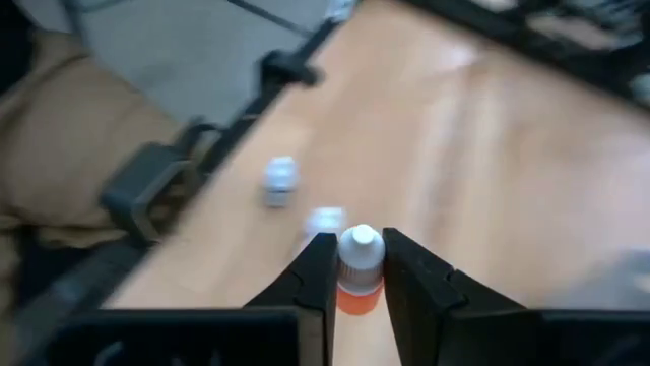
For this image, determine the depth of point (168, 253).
Estimated at 20.9 cm.

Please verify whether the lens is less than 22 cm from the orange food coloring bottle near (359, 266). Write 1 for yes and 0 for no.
1

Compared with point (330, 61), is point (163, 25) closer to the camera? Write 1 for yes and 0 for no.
0

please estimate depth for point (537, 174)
32.1 cm or so.

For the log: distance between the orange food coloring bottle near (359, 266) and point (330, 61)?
approx 29.9 cm

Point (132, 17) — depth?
Looks like 154.3 cm.

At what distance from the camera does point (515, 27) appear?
Roughly 43.6 cm.

